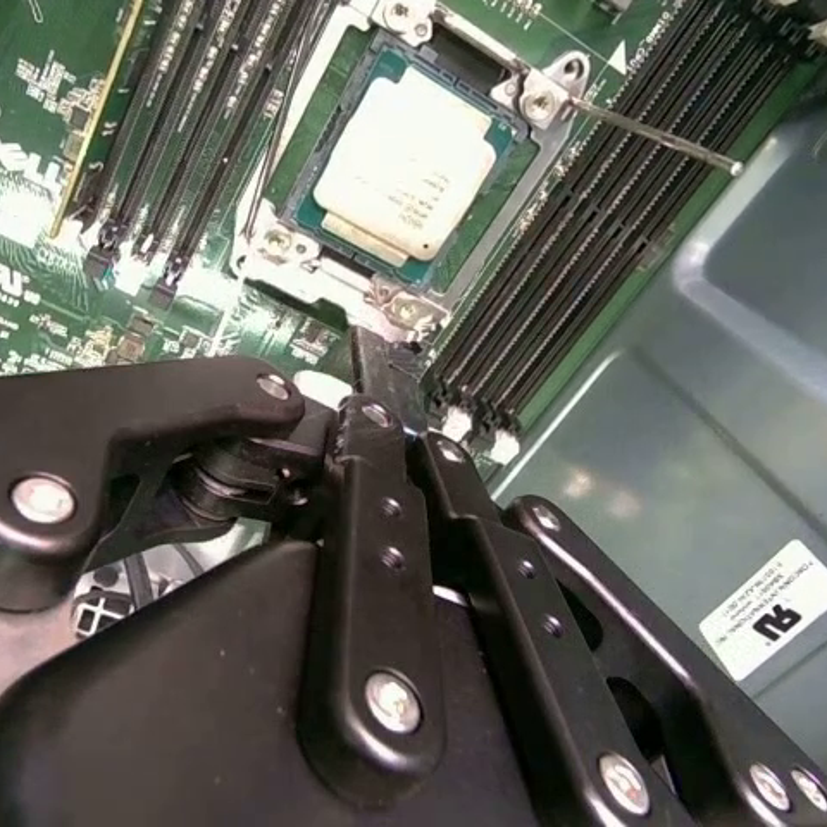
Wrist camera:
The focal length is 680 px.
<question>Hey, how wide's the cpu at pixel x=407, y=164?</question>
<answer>Probably around 4.3 centimeters.</answer>
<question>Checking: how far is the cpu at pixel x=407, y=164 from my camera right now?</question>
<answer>Maybe 19.4 centimeters.</answer>
